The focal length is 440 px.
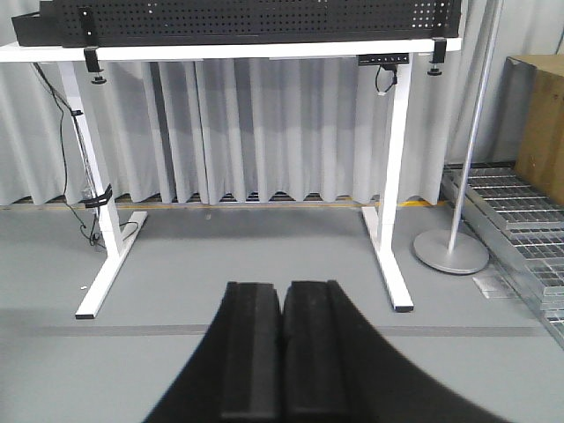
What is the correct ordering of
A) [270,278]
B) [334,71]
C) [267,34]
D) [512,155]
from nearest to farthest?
[267,34]
[270,278]
[334,71]
[512,155]

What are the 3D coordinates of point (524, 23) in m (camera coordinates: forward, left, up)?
(1.883, -1.037, 0.751)

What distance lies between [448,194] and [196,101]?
1.222 m

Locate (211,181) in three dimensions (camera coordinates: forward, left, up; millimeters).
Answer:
(2011, 322, 76)

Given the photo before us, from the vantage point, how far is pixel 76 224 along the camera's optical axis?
198.6cm

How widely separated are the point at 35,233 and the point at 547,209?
208.2cm

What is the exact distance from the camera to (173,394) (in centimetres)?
7.7

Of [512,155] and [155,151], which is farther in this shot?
[512,155]

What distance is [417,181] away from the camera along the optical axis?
2.090m

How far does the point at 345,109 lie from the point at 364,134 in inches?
5.47

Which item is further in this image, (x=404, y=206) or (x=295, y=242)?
(x=404, y=206)

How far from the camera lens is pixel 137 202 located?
6.898 ft

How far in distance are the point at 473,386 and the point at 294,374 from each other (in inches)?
51.26

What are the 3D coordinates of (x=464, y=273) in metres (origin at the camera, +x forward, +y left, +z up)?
(1.601, -0.665, -0.273)

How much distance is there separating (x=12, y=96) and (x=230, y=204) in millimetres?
1030

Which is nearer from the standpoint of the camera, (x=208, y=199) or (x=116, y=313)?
(x=116, y=313)

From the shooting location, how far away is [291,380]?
0.082 meters

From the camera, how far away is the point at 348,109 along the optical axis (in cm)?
190.5

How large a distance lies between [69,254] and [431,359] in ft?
4.601

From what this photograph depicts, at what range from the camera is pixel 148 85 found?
1821 millimetres

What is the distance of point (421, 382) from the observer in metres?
0.077

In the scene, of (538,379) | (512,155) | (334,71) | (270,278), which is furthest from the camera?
(512,155)

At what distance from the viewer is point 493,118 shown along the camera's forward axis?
209.5 cm
